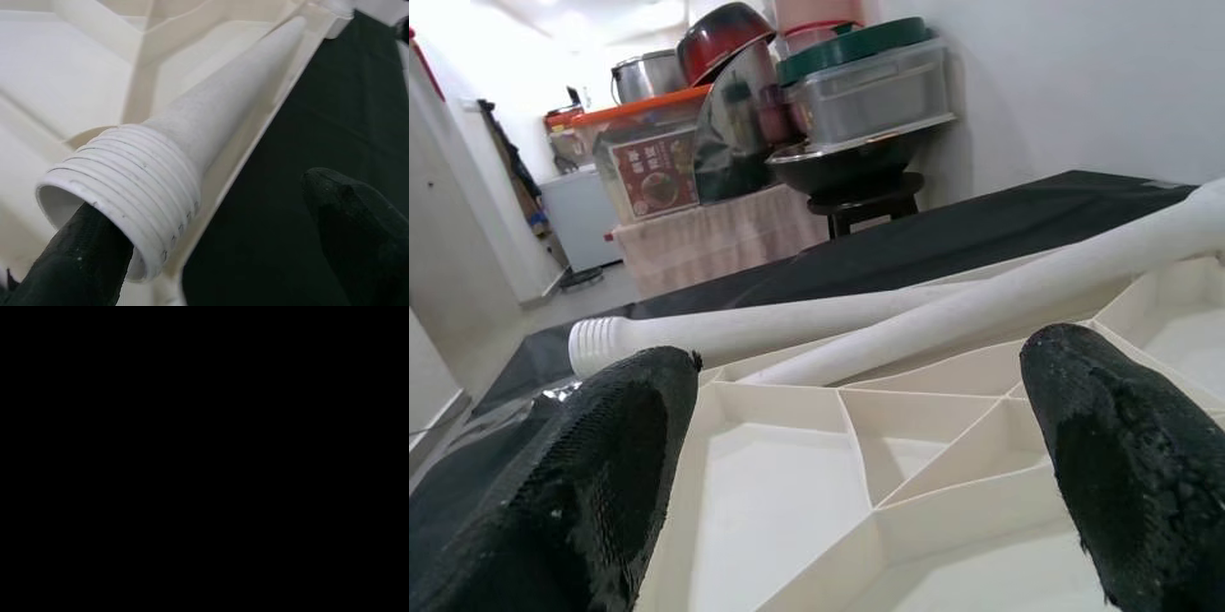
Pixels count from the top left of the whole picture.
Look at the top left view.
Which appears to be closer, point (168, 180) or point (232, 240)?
point (168, 180)

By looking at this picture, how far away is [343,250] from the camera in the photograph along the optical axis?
74 millimetres

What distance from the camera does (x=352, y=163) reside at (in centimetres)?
25.8

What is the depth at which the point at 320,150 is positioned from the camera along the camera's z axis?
25.1cm

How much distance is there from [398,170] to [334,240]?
10.15 inches

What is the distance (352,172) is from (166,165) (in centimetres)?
23.4

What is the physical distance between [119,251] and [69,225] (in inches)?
0.54

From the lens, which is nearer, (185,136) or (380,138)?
(185,136)

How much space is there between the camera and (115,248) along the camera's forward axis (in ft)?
0.216

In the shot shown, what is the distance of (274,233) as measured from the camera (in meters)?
0.185

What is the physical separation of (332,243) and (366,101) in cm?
32.0

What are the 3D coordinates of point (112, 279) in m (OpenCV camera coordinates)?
(-0.023, 0.031, 0.064)

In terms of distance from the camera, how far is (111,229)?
0.065 metres

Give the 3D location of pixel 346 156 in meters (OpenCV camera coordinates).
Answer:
(0.138, 0.003, 0.260)

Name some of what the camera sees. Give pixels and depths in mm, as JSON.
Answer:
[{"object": "white table leg", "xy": [191, 154], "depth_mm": 87}]

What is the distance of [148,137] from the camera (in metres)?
0.074

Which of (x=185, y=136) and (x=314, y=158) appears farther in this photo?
(x=314, y=158)

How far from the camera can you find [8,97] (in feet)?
0.485
